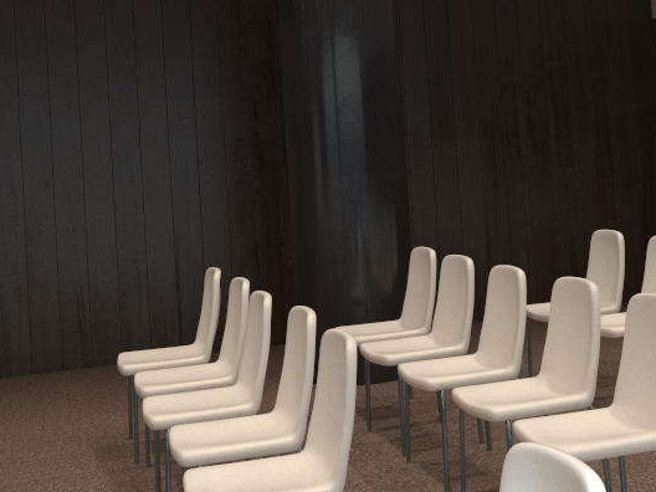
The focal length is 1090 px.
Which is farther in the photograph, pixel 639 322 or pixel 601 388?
pixel 601 388

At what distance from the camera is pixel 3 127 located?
800 centimetres

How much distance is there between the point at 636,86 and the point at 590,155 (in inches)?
30.2

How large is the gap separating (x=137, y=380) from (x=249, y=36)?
385cm

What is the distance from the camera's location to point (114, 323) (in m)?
8.32

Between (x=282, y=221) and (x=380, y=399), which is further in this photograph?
(x=282, y=221)

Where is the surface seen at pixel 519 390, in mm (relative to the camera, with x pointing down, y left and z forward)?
(586, -790, 4563)

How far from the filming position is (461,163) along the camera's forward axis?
353 inches

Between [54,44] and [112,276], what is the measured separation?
5.84 ft

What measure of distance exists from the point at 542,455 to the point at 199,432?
231cm

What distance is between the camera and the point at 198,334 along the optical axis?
611cm

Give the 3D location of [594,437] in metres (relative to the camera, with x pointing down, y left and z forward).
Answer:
(0.65, -0.91, 3.79)

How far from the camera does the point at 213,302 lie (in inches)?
226

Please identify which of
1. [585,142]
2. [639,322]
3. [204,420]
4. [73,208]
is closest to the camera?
[639,322]

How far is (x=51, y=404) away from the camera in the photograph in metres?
7.15

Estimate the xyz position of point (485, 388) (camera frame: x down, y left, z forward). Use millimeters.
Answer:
(579, -651, 4594)

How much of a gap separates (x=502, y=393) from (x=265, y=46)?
4.64 meters

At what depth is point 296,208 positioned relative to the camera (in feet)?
23.4

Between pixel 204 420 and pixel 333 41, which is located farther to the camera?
pixel 333 41

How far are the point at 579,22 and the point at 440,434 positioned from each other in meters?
4.75

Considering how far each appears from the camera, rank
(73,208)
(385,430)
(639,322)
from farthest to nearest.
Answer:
(73,208) > (385,430) > (639,322)

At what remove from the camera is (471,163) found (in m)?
9.00

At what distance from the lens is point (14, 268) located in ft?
26.6
